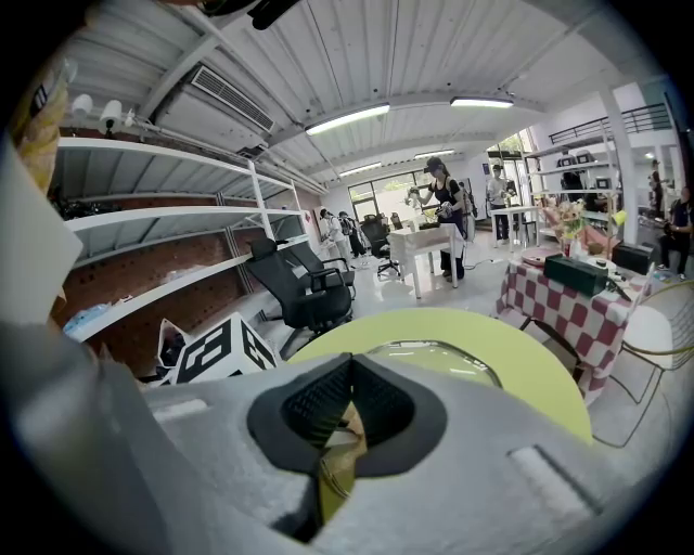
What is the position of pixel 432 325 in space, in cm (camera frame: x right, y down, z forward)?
(20.5, 13.5, 37.7)

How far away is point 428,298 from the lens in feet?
6.067

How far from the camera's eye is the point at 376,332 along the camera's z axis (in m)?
0.417

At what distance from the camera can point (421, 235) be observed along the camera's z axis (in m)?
1.676

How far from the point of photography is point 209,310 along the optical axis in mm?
1379

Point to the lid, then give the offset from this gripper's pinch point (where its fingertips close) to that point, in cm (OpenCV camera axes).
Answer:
(439, 363), offset (17.9, 12.4, 16.4)

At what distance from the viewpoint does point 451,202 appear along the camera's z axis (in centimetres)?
165.9

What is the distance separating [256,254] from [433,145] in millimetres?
4782

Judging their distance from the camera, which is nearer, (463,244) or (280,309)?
(463,244)

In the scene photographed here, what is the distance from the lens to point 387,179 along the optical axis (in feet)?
14.646

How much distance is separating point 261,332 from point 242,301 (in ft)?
1.380

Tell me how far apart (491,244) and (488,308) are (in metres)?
2.598

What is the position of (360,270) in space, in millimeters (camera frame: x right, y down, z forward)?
(233, -35, 3757)

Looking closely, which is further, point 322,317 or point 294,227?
point 294,227

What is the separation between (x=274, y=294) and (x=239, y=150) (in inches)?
88.47

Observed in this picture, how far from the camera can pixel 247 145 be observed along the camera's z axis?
1.773m

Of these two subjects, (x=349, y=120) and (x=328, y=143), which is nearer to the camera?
(x=349, y=120)

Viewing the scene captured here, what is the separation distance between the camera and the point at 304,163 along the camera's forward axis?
356.5 cm
